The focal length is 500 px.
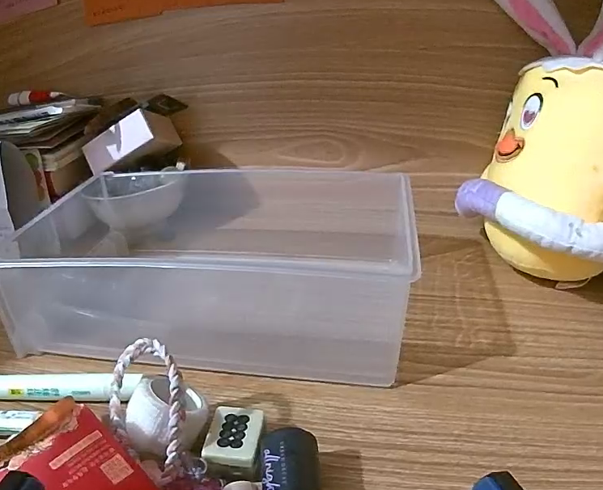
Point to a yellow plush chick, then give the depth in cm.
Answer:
(566, 181), 30.4 cm

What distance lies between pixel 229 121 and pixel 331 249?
18.1 centimetres

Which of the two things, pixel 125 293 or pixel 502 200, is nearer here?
pixel 125 293

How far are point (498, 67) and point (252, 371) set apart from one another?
1.153 feet

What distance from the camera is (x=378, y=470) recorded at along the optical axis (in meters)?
0.22

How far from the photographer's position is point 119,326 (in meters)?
0.28

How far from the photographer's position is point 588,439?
22.3 centimetres

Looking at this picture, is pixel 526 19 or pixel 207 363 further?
pixel 526 19

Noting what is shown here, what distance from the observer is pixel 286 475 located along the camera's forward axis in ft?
0.61

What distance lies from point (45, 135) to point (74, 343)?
8.84 inches

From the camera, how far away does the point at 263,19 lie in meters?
0.44

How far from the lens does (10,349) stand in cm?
31.1

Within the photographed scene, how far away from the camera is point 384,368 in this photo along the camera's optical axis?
26.3 centimetres

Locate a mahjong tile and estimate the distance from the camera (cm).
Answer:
[234, 432], 21.8 cm

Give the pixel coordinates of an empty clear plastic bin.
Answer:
[218, 279]

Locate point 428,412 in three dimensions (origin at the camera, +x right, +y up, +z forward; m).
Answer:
(0.069, -0.087, 0.249)

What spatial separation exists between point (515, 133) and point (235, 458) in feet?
0.98

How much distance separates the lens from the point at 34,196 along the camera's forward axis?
42.7 cm

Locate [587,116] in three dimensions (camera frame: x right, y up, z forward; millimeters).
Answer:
(194, 96, 297)
